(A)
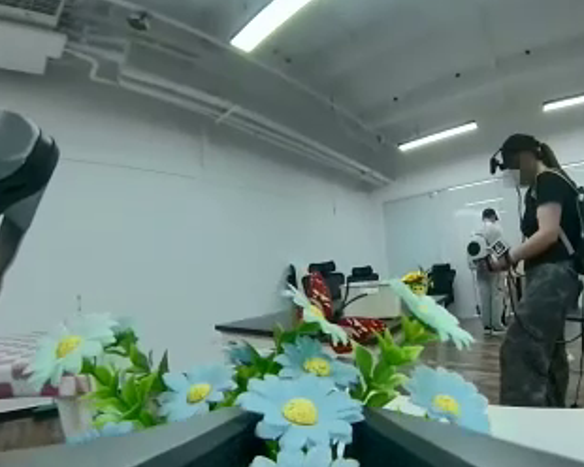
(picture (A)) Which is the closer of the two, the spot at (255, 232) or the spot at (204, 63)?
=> the spot at (204, 63)
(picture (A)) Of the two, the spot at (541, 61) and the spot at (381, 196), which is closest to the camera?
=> the spot at (541, 61)
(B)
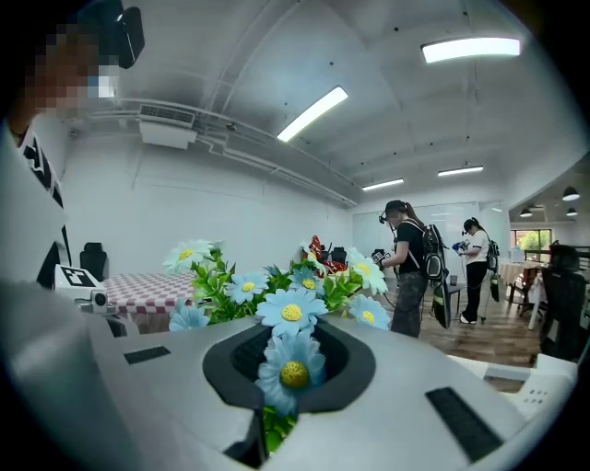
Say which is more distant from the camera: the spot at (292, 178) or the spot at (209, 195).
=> the spot at (292, 178)
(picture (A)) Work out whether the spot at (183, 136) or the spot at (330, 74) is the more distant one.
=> the spot at (330, 74)
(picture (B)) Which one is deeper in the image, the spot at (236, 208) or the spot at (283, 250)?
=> the spot at (283, 250)
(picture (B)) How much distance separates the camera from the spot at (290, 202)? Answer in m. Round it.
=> 3.6 meters
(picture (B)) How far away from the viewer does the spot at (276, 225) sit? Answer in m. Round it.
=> 3.4 meters
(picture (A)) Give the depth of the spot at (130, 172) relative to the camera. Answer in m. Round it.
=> 2.6 meters
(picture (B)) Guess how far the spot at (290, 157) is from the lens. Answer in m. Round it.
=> 3.4 meters
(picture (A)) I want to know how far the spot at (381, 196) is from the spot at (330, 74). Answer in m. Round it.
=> 2.8 meters
